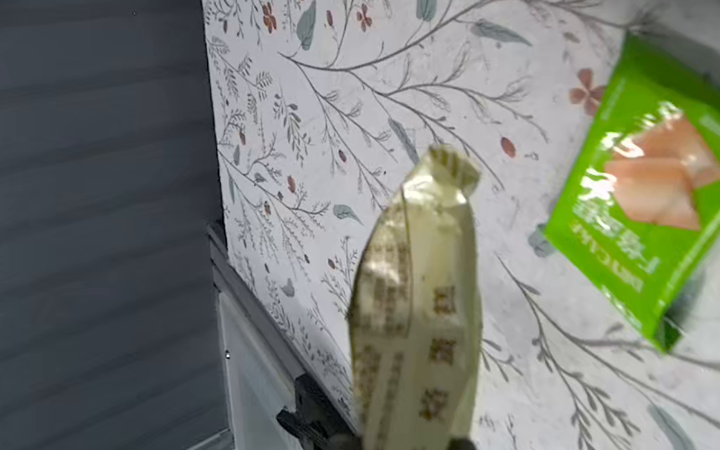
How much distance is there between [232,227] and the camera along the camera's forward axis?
0.515m

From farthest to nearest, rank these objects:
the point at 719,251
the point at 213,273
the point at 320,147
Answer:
the point at 213,273, the point at 320,147, the point at 719,251

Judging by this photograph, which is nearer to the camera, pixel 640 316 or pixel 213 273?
pixel 640 316

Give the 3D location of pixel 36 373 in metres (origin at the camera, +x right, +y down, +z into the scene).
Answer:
(-0.294, 0.122, 0.567)

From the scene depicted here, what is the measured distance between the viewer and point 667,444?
0.596 feet

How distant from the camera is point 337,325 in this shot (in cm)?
37.9

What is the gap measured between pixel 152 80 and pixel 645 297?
1.494 ft

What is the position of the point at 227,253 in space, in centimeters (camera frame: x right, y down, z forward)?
(-12.8, 2.2, 57.4)

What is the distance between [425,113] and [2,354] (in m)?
0.479

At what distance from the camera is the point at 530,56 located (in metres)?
0.182

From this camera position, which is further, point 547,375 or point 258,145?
point 258,145

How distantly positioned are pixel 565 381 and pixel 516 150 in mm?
83

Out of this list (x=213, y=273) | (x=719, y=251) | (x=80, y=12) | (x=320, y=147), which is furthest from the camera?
(x=213, y=273)

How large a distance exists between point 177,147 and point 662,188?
47.6 cm

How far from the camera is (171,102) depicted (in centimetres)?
51.6

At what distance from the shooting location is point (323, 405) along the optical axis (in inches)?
16.79

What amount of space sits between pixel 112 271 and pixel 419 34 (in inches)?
17.15

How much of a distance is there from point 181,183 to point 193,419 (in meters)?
0.278

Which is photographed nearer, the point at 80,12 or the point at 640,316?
the point at 640,316

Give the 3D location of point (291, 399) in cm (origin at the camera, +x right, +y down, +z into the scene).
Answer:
(-5.4, 12.9, 49.0)

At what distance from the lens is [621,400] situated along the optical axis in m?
0.193

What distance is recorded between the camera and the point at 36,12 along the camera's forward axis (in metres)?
0.437

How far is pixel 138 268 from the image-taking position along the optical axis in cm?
57.7
